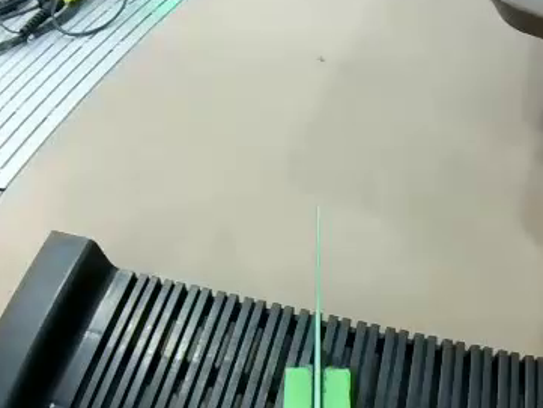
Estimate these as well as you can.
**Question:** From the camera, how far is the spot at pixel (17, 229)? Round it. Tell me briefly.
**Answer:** Looks like 36 centimeters.

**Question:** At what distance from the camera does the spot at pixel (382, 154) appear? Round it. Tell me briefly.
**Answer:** Around 40 centimeters.

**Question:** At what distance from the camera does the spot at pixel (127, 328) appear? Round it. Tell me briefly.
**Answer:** About 28 centimeters.

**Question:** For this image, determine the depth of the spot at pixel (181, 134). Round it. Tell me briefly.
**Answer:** It's about 43 centimeters away.

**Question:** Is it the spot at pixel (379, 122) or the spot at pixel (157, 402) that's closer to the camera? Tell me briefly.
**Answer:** Looks like the spot at pixel (157, 402).

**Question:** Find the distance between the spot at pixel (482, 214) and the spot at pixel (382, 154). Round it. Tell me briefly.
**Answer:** That's roughly 9 centimeters.

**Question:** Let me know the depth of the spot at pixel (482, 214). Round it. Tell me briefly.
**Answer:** I'd estimate 36 centimeters.

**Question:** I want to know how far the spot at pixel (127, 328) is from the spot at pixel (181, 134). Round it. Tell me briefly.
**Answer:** Straight line: 19 centimeters.

